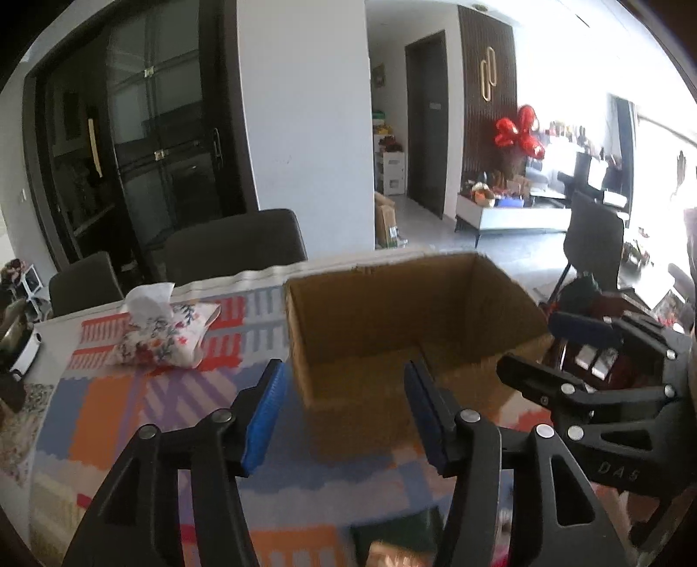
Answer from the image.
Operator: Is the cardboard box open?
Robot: Yes, it's open.
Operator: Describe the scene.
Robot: A robot's black gripper fingers reach over a table with a colorful patterned cover in a home interior. An open brown cardboard box and a floral tissue pouch sit on the table, and another black robotic part is at the right. Dark chairs, a glass-paned door and a shiny red balloon are visible in the background.
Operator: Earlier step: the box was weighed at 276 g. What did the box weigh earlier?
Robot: The box weighed 276 g.
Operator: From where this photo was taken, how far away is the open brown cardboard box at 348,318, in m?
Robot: 0.308
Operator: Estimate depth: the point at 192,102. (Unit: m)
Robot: 0.881
